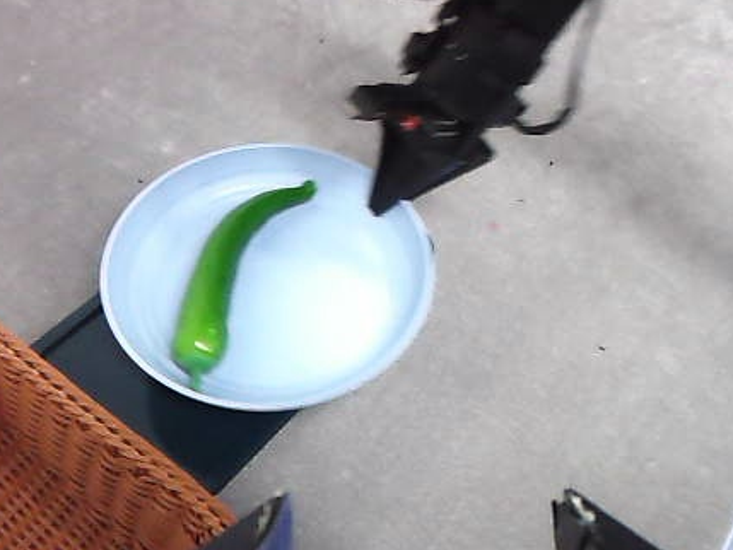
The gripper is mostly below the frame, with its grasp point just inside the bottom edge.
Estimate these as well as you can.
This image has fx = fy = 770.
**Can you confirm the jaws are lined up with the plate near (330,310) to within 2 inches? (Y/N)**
N

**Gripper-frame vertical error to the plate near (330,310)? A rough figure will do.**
Go 3 inches down.

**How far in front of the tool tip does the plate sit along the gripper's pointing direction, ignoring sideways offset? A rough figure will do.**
Roughly 16 inches ahead of the tips.

